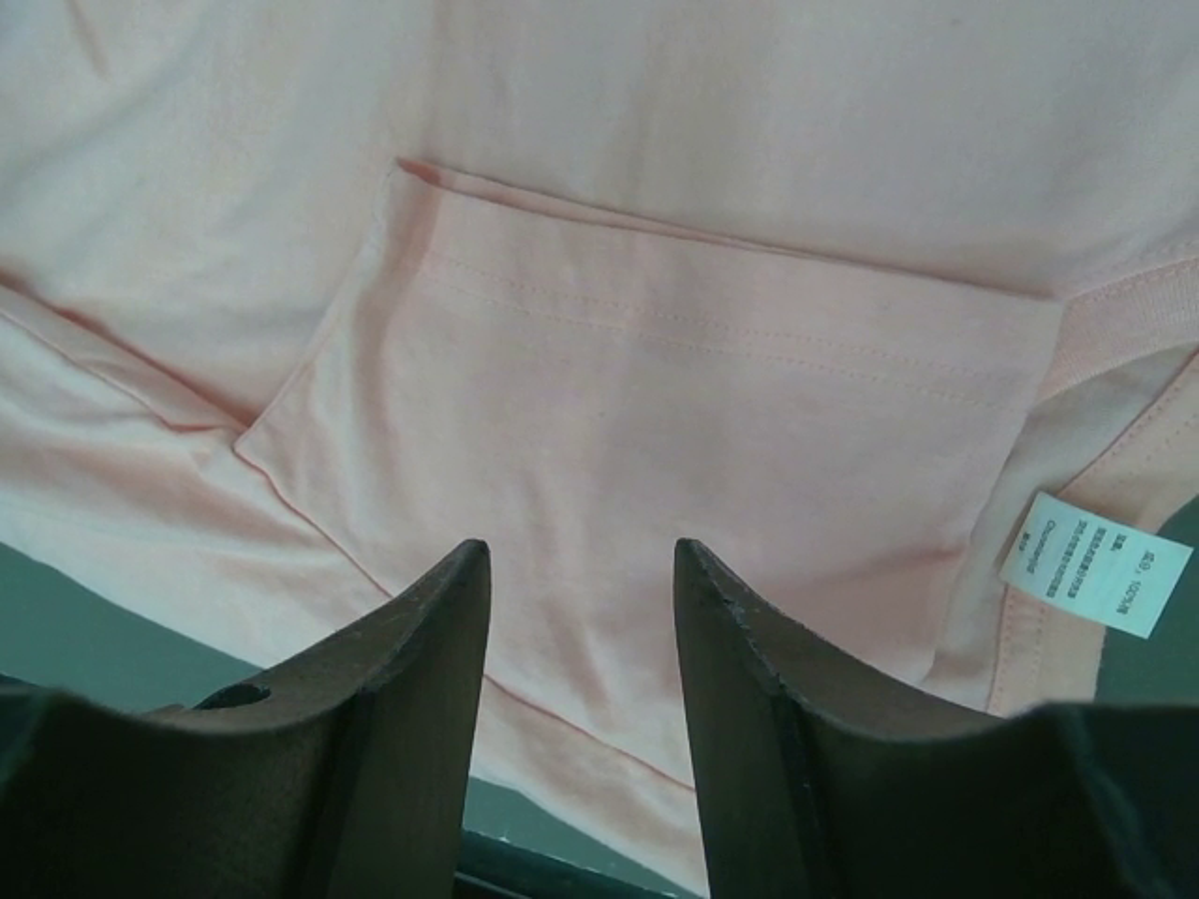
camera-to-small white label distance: 0.174 meters.
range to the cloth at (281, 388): 0.221 meters.
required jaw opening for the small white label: 0.024 meters.
